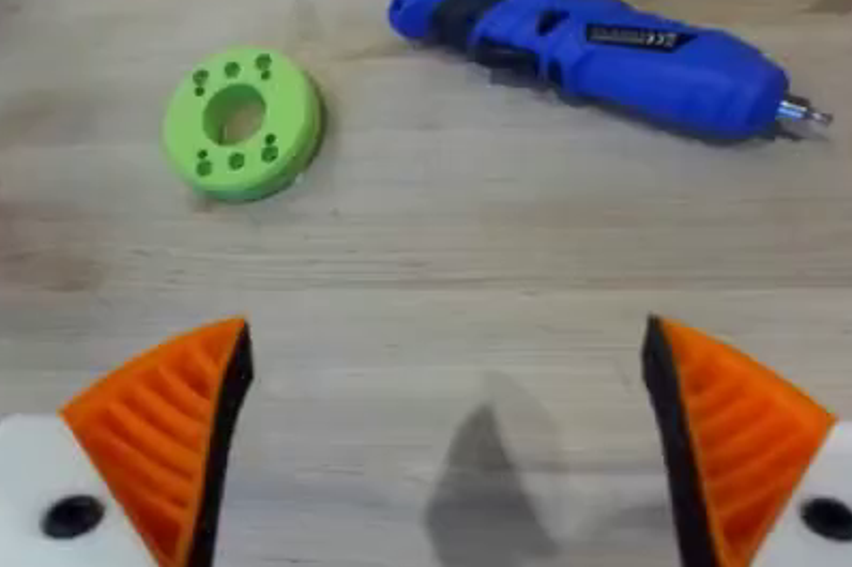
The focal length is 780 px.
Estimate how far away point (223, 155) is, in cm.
42.6
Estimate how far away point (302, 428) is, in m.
0.40
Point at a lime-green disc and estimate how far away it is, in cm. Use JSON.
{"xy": [249, 90], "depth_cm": 43.9}
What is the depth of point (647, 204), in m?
0.39
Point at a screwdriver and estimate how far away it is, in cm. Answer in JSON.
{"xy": [673, 71], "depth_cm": 36.4}
